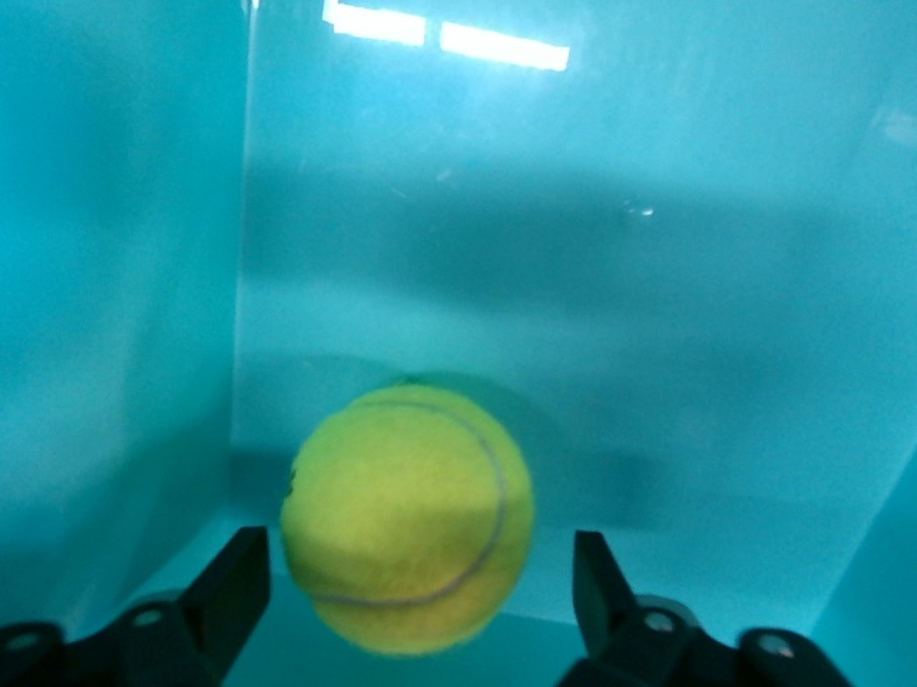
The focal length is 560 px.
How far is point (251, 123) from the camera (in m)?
0.15
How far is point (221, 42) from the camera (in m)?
0.13
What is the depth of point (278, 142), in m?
0.15
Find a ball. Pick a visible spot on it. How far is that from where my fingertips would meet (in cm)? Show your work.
Where the fingertips would meet: pixel (425, 547), depth ≈ 16.4 cm
Ball: pixel (409, 508), depth ≈ 14.0 cm
Forward = object depth - fingertip depth = 14.0 - 16.4 = -2.4 cm
Right of the fingertips ≈ -0.3 cm
Down from the fingertips ≈ -1.8 cm
Straight-line distance = √(forward² + right² + down²) = √((-2.4)² + (-0.3)² + (-1.8)²) = 3.0 cm
